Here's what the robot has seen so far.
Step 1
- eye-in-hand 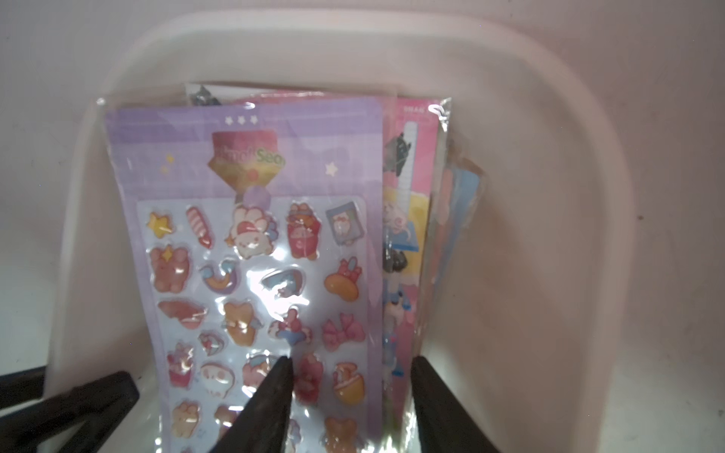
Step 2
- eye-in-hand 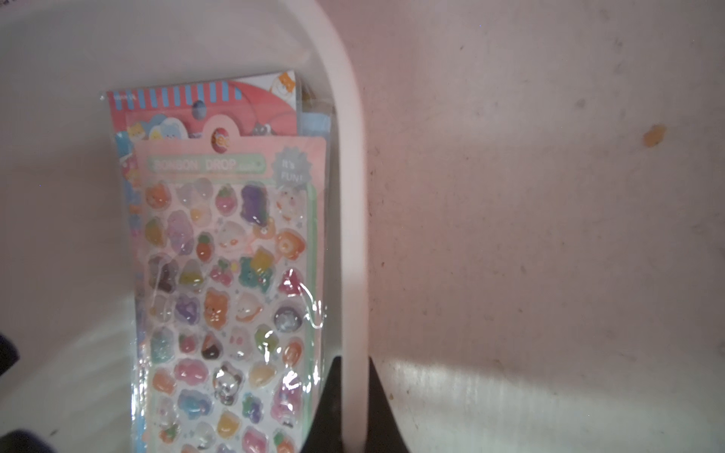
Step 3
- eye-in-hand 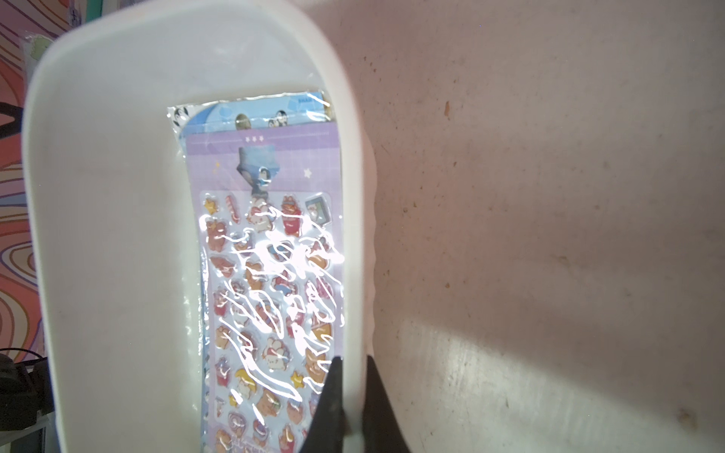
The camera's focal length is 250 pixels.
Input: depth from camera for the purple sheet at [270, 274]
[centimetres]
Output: 13.8 cm
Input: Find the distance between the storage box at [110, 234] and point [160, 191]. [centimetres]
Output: 3.3 cm
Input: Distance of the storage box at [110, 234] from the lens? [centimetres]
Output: 14.1 cm
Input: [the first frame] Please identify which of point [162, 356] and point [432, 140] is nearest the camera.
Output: Point [432, 140]
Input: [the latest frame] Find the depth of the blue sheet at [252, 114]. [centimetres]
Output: 12.5 cm
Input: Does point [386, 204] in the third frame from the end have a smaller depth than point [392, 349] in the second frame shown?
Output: Yep
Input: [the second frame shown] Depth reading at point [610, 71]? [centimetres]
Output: 9.7 cm
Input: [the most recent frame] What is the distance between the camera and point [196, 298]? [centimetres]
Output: 16.4 cm
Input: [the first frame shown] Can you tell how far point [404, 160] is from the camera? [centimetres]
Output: 9.2 cm
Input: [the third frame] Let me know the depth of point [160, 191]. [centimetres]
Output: 15.4 cm
